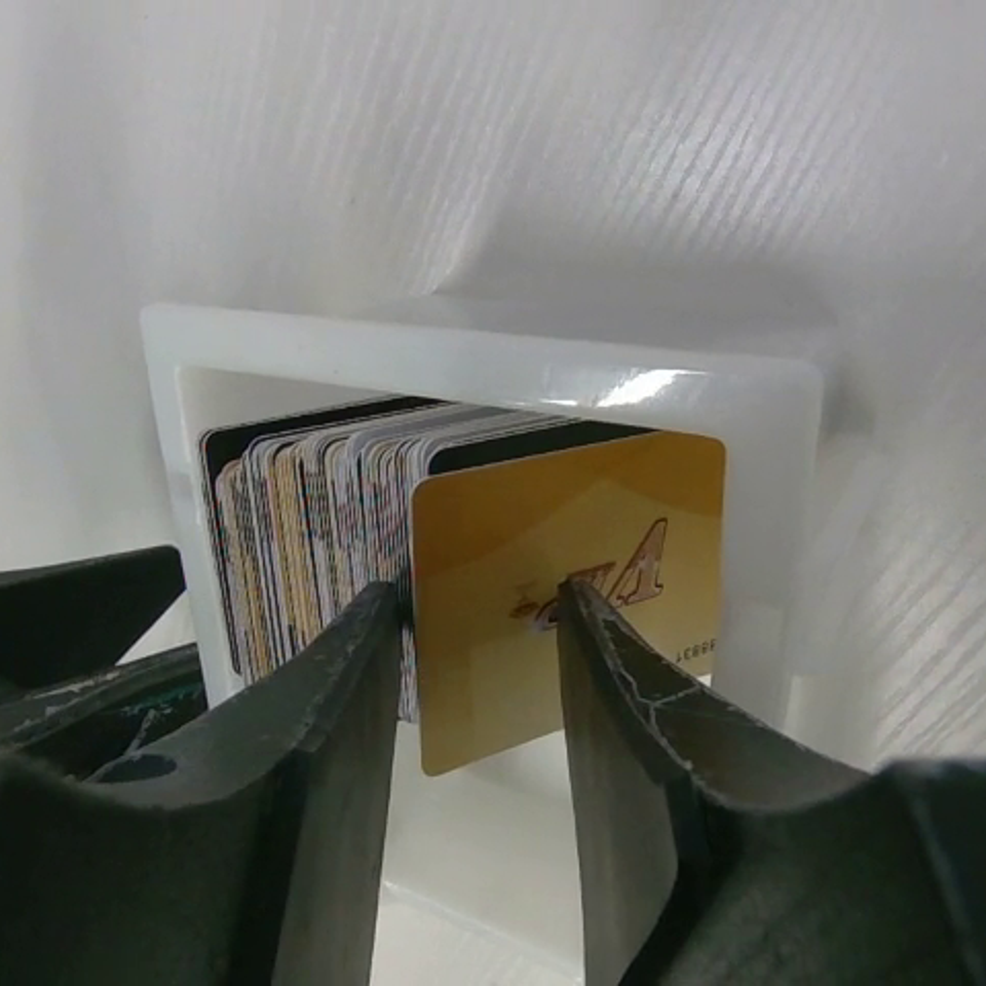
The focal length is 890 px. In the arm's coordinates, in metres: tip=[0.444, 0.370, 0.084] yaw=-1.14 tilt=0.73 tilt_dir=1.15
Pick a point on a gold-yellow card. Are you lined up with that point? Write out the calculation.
Gold-yellow card: pixel (596, 512)
Going straight down, the gripper lands at: (477, 596)
Offset right in the image ≈ 0.016 m
Offset up in the image ≈ 0.015 m
Image right, in the arm's axes = (cos(yaw), sin(yaw)) = (cos(-1.14), sin(-1.14)) = (0.418, -0.909)
Image up, in the arm's axes = (-sin(yaw), cos(yaw)) = (0.909, 0.418)
Move = offset right × image right + offset up × image up = 0.016 × (0.418, -0.909) + 0.015 × (0.909, 0.418) = (0.020, -0.008) m
Goal = tip + move = (0.444, 0.370) + (0.020, -0.008) = (0.464, 0.362) m
Distance to move = √(0.020² + (-0.008)²) = 0.022 m
Lined up (within 0.02 m)? 0.022 ≥ 0.02, so no
